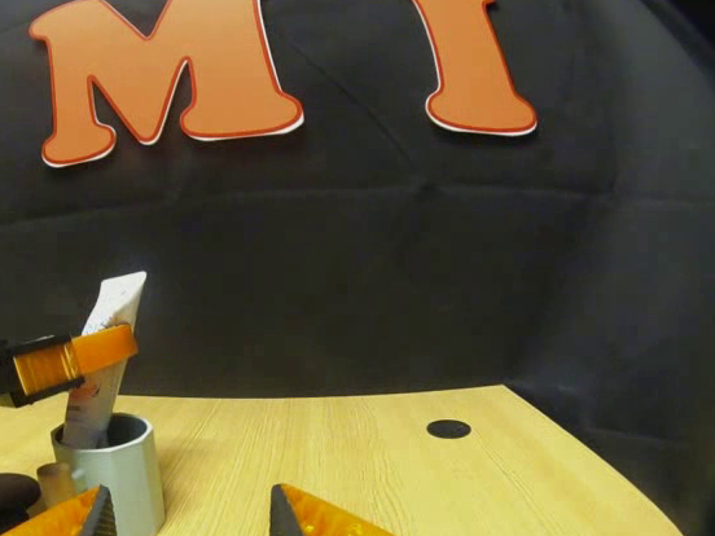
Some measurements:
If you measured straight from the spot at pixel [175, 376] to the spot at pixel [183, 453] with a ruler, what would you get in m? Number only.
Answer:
0.179
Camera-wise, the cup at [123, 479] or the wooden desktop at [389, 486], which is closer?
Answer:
cup
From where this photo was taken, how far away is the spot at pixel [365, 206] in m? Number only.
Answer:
0.470
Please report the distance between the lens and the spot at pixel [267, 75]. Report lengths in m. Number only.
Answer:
0.421
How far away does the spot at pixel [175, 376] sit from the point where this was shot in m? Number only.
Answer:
0.494
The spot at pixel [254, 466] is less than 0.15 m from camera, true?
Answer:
no
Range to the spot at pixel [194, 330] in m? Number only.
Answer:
0.484
